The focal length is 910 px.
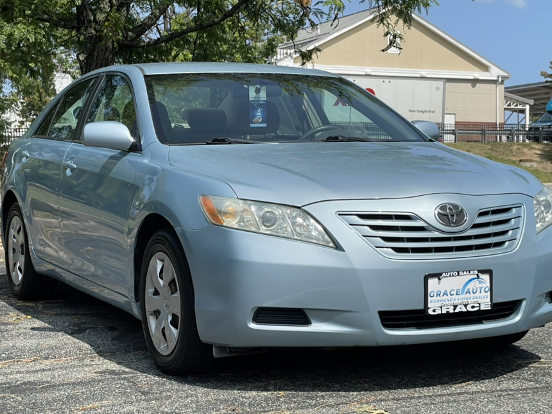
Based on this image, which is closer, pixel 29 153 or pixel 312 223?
pixel 312 223

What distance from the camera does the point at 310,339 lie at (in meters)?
4.11

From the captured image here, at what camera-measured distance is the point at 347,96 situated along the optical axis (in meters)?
6.00

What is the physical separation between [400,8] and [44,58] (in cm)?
533

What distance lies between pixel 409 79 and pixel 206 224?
136 feet

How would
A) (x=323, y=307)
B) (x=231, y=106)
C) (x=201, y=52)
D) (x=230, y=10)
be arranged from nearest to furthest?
(x=323, y=307), (x=231, y=106), (x=230, y=10), (x=201, y=52)

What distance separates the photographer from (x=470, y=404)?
13.0ft

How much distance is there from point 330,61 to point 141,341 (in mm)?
42845

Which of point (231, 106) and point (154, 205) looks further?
point (231, 106)

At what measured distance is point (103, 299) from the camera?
5.51 m

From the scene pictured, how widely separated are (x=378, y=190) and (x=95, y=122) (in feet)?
6.07

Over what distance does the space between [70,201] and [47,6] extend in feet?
19.0

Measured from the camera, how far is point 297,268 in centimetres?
398

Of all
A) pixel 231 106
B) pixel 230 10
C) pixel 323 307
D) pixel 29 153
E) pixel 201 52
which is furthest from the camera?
pixel 201 52

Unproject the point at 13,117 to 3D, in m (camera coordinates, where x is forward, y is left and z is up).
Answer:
(44.01, 12.72, 4.32)

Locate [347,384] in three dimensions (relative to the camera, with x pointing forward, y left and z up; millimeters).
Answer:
(4343, -344, -852)

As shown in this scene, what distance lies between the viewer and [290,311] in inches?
161

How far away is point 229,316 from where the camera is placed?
4.09 m

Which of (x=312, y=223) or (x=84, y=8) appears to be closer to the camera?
(x=312, y=223)

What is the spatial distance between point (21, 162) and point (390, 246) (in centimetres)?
376

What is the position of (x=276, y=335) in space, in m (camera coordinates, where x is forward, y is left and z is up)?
(4.10, 0.00, -0.58)

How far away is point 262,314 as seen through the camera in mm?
4106

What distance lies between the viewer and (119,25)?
1198 cm
